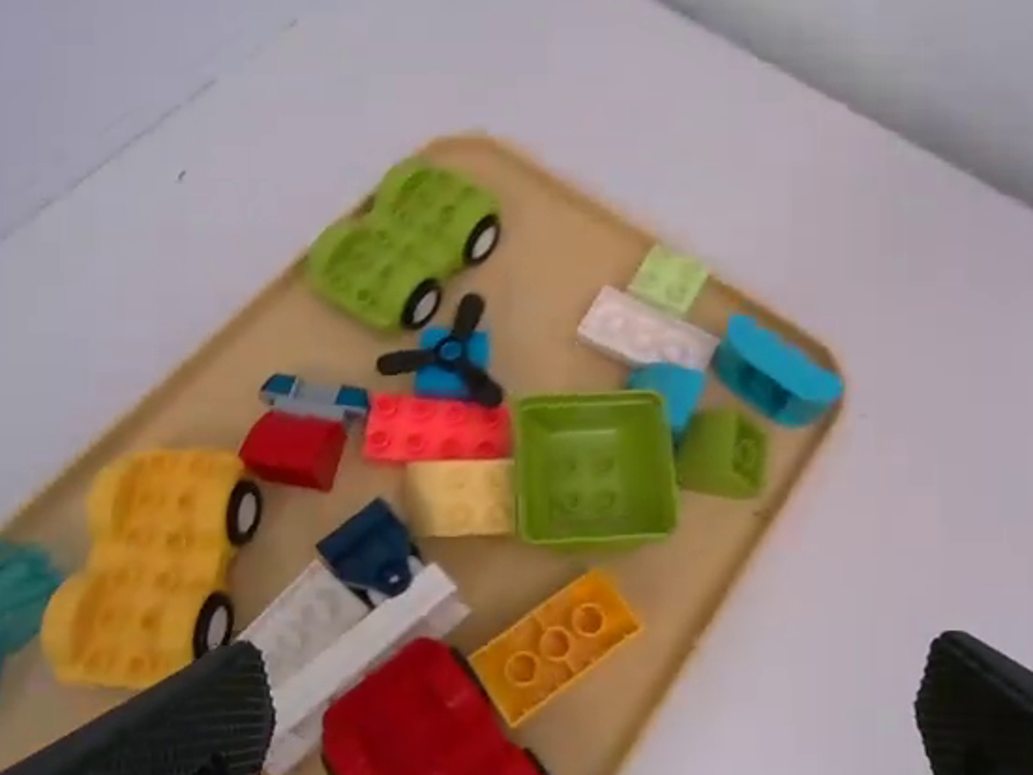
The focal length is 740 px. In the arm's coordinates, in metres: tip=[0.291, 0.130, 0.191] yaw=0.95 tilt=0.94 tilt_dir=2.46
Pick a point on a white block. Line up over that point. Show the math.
White block: at (621, 325)
Going straight down, the gripper lands at: (550, 755)
Offset right in the image ~ 0.030 m
Offset up in the image ~ 0.197 m
Image right, in the arm's axes = (cos(yaw), sin(yaw)) = (cos(0.95), sin(0.95)) = (0.582, 0.813)
Image up, in the arm's axes = (-sin(yaw), cos(yaw)) = (-0.813, 0.582)
Move = offset right * image right + offset up * image up = 0.030 * (0.582, 0.813) + 0.197 * (-0.813, 0.582) = (-0.143, 0.139) m
Target = tip + move = (0.291, 0.130) + (-0.143, 0.139) = (0.148, 0.269) m
Distance to move = sqrt((-0.143)**2 + 0.139**2) = 0.199 m
Lined up already (within 0.02 m)? 0.199 >= 0.02, so no
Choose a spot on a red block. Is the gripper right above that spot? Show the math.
Red block: at (297, 451)
Going straight down, the gripper lands at: (550, 755)
Offset right in the image ~ -0.111 m
Offset up in the image ~ 0.116 m
Image right, in the arm's axes = (cos(yaw), sin(yaw)) = (cos(0.95), sin(0.95)) = (0.582, 0.813)
Image up, in the arm's axes = (-sin(yaw), cos(yaw)) = (-0.813, 0.582)
Move = offset right * image right + offset up * image up = -0.111 * (0.582, 0.813) + 0.116 * (-0.813, 0.582) = (-0.159, -0.023) m
Target = tip + move = (0.291, 0.130) + (-0.159, -0.023) = (0.132, 0.107) m
Distance to move = sqrt((-0.159)**2 + (-0.023)**2) = 0.161 m
Lined up (within 0.02 m)? 0.161 >= 0.02, so no
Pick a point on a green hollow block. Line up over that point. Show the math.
Green hollow block: at (724, 447)
Going straight down, the gripper lands at: (550, 755)
Offset right in the image ~ 0.074 m
Offset up in the image ~ 0.125 m
Image right, in the arm's axes = (cos(yaw), sin(yaw)) = (cos(0.95), sin(0.95)) = (0.582, 0.813)
Image up, in the arm's axes = (-sin(yaw), cos(yaw)) = (-0.813, 0.582)
Move = offset right * image right + offset up * image up = 0.074 * (0.582, 0.813) + 0.125 * (-0.813, 0.582) = (-0.059, 0.133) m
Target = tip + move = (0.291, 0.130) + (-0.059, 0.133) = (0.232, 0.263) m
Distance to move = sqrt((-0.059)**2 + 0.133**2) = 0.145 m
Lined up already (within 0.02 m)? 0.145 >= 0.02, so no
